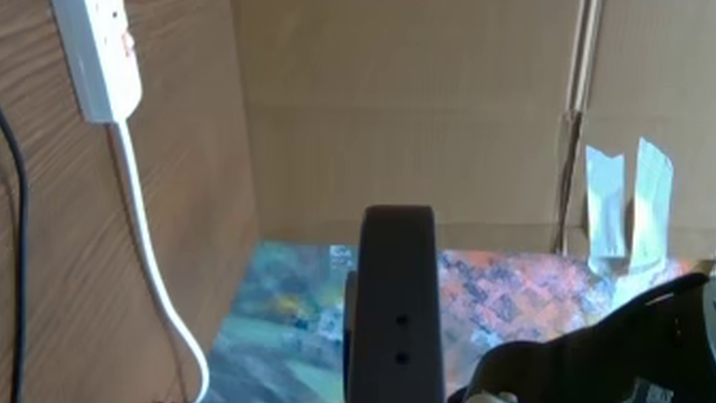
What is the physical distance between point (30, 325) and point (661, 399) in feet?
1.28

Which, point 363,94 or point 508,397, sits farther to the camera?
point 363,94

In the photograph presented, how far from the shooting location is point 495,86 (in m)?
0.89

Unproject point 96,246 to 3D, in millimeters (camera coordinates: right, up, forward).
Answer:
(-199, -35, 542)

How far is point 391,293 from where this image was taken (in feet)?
0.29

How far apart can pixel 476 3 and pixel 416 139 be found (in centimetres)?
19.0

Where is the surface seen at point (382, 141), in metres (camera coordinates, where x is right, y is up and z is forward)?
(0.034, 0.079, 0.944)

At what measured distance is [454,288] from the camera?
1044 mm

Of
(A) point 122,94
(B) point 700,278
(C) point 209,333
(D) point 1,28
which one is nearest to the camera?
(B) point 700,278

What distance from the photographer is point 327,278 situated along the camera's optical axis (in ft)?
3.52

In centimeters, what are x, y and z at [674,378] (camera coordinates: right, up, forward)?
(11.0, -6.1, 23.0)

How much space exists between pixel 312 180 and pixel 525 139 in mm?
297

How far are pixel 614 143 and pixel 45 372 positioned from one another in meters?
0.73

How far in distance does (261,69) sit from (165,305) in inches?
15.02

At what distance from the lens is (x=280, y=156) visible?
97.2 cm

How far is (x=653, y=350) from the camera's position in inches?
9.40

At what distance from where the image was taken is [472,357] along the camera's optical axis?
43.30 inches

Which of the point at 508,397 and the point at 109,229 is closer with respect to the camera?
the point at 508,397

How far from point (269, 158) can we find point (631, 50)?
19.41 inches

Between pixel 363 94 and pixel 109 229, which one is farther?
pixel 363 94

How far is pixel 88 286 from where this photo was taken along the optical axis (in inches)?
20.89

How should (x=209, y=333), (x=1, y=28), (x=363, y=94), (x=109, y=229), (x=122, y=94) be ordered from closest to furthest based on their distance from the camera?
1. (x=1, y=28)
2. (x=122, y=94)
3. (x=109, y=229)
4. (x=209, y=333)
5. (x=363, y=94)

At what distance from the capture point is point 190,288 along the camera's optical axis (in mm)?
747
